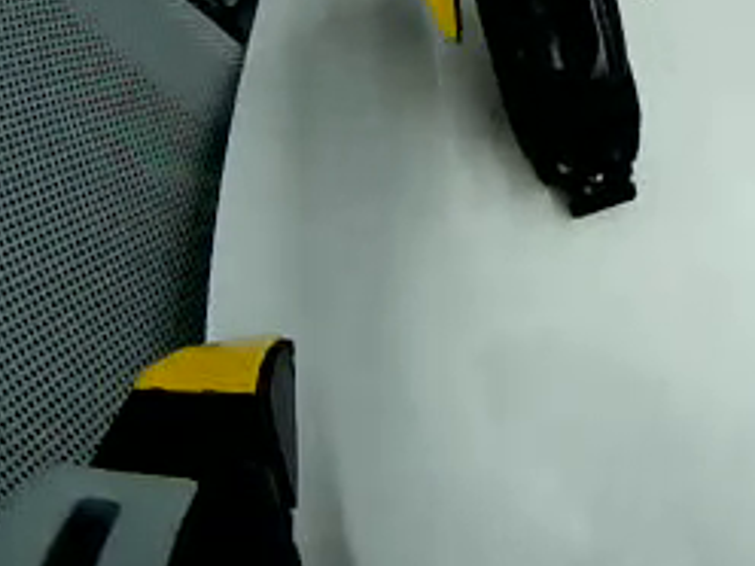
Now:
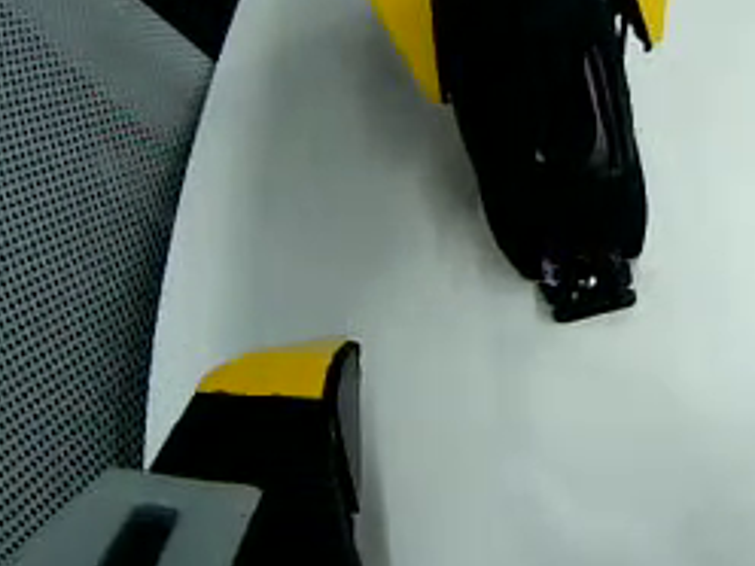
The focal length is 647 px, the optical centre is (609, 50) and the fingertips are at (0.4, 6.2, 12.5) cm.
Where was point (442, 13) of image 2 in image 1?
out of view
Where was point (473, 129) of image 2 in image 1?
[497, 50]
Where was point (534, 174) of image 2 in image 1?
[549, 86]
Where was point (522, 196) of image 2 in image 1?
[538, 106]
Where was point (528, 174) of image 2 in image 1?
[544, 87]
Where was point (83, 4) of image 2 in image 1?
out of view
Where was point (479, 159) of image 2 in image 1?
[502, 76]
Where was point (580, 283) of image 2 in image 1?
[590, 180]
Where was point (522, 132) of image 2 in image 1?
[539, 49]
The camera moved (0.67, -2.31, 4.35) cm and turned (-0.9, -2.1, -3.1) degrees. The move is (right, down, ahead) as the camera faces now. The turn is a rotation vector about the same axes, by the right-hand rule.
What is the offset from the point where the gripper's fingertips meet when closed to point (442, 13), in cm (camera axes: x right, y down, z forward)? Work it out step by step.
Match in image 1: out of view, so can't triangulate
Depth ≈ 15.8 cm
Right of the camera = (x - centre x) * depth / focal length = (442 - 609) * 15.8 / 647 = -4.1 cm
Down from the camera = (y - centre y) * depth / focal length = (13 - 50) * 15.8 / 647 = -0.9 cm
Offset = (right, down, depth) - fingertips = (-4.1, -0.9, 15.8) - (0.4, 6.2, 12.5) = (-4.5, -7.1, 3.3) cm
Between the fingers? no
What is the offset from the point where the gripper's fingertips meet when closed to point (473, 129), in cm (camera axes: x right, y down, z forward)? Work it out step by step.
Match in image 1: (497, 50)
Lens distortion: small
Corrected for the turn = (497, 50) rotated by (0.9, 2.1, 3.1) degrees = (522, 34)
Shift in y = 34 - 129 = -95 px
Pixels from centre = 34 - 50 = -16 px
Depth = (focal length * move down - pixels from centre * move ahead) / shift = (647 * (-2.31) - (-16) * 4.35) / (-95) = (-1494.57 - (-69.6)) / (-95) = -1424.97 / (-95) = 15.0 cm
Right of the camera = (x - centre x) * depth / focal length = (473 - 609) * 15.0 / 647 = -3.2 cm
Down from the camera = (y - centre y) * depth / focal length = (129 - 50) * 15.0 / 647 = 1.8 cm
Offset = (right, down, depth) - fingertips = (-3.2, 1.8, 15.0) - (0.4, 6.2, 12.5) = (-3.6, -4.4, 2.5) cm
Between the fingers? no
